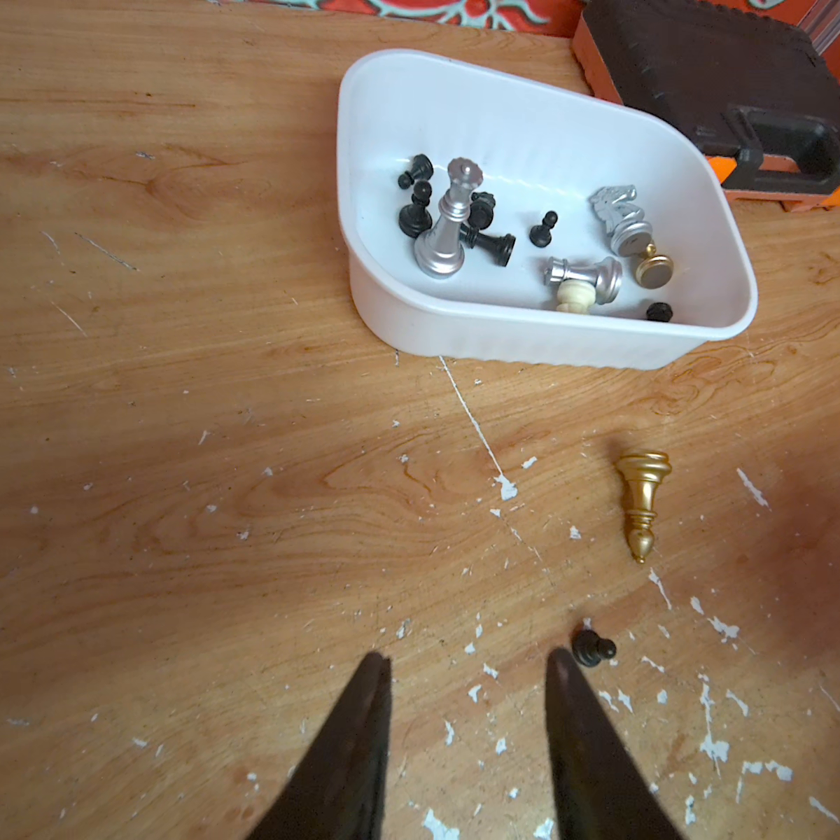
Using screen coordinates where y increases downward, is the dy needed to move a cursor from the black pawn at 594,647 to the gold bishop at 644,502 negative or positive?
Negative

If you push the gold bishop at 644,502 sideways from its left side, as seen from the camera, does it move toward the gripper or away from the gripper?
Away from the gripper

